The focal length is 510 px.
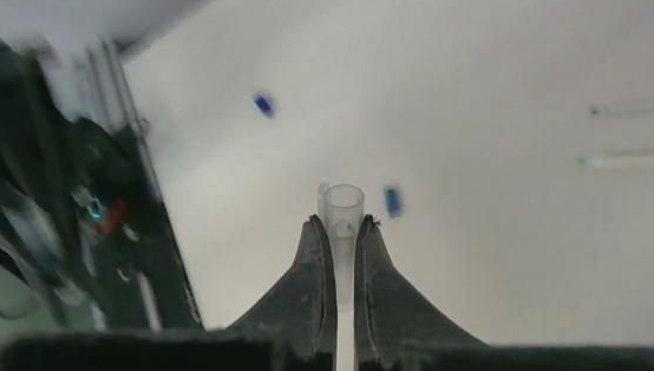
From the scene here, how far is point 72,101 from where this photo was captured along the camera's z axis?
825 mm

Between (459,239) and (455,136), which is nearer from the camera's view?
(459,239)

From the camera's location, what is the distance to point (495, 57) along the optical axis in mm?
577

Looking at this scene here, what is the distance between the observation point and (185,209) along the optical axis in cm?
65.3

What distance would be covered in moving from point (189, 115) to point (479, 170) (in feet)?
1.344

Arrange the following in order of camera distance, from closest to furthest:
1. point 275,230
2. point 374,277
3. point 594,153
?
1. point 374,277
2. point 594,153
3. point 275,230

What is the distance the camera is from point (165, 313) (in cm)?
59.7

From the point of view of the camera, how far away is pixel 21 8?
0.794 meters

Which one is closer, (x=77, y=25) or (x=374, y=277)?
(x=374, y=277)

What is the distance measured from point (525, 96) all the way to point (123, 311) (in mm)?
526

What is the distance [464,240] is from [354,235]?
396mm

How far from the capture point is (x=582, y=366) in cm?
3.3

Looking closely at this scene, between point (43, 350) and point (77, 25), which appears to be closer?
point (43, 350)

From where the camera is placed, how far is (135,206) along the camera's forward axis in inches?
26.89

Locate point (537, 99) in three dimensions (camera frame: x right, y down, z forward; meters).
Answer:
(0.228, -0.092, 0.536)

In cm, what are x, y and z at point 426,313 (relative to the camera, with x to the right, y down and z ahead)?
(1.7, 2.1, 8.5)

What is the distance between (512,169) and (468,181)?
4.7cm

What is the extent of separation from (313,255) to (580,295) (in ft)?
1.342

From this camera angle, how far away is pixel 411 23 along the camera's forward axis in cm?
64.3

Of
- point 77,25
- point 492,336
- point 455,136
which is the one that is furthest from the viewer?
point 77,25

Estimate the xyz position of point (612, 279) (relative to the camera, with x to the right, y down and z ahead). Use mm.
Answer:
(254, 84, 439)

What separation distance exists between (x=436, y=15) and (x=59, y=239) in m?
0.526

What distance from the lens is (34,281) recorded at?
0.242 metres
